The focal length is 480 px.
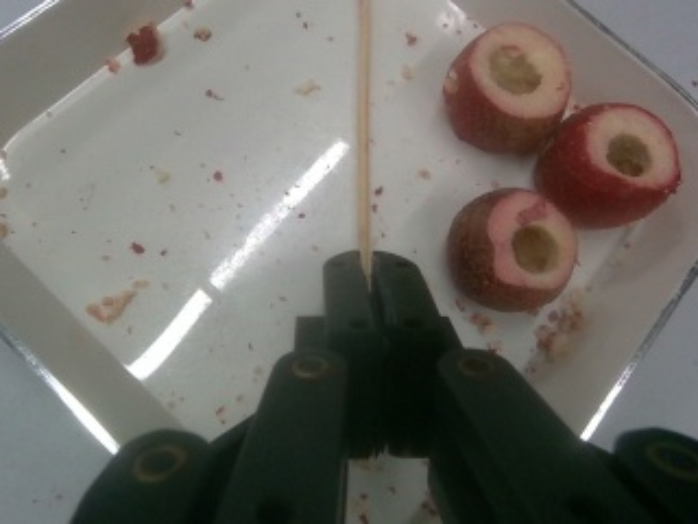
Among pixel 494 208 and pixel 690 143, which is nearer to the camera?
pixel 494 208

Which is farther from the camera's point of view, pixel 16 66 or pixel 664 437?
pixel 16 66

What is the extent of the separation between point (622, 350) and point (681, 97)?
6.7 cm

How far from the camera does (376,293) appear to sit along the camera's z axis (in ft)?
0.295

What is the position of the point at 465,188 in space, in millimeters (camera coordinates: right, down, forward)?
(30, -19, 126)

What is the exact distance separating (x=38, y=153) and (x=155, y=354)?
57 mm

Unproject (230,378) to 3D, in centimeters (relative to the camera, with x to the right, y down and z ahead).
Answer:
(-2.7, 2.6, 10.5)

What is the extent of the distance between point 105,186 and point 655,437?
4.55 inches

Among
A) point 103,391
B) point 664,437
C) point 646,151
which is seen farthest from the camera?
point 646,151

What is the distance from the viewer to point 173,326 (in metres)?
0.106

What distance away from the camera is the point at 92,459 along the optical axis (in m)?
0.099

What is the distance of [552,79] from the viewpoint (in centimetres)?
11.9

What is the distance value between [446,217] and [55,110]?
10.2 centimetres

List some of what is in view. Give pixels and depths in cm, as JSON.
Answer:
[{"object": "skewer", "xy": [360, 132], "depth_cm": 12.5}]

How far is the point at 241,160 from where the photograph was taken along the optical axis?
11.8cm

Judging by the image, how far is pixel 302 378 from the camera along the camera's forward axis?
2.59 inches

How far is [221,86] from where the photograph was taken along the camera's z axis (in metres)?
0.122

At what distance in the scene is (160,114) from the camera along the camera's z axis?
0.117 m
